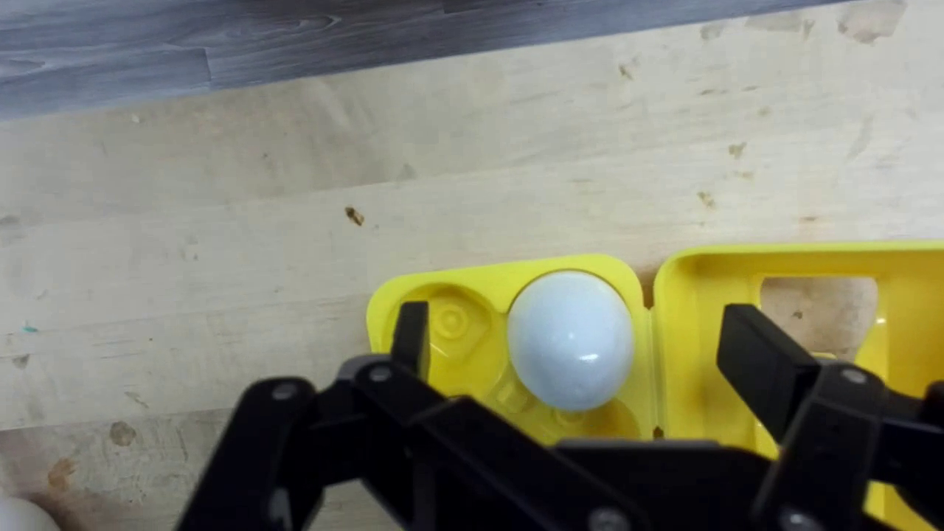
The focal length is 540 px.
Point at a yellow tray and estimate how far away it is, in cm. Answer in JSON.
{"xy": [676, 400], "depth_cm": 21.2}
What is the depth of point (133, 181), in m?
0.225
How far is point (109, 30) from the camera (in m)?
1.111
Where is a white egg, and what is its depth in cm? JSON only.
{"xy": [568, 316], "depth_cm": 18.2}
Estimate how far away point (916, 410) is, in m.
0.113
